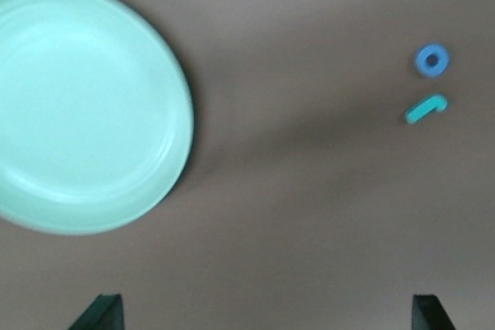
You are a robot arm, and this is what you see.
Operator: Is the pale mint-green plate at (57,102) leftward or rightward of the gripper?
Robot: Left
Operator: How far away from the viewer does the pale mint-green plate sit?
Robot: 38.1 cm
Operator: Do the fingers need to come up or go down in the wrist cam's view to aim at the pale mint-green plate?
Robot: Up
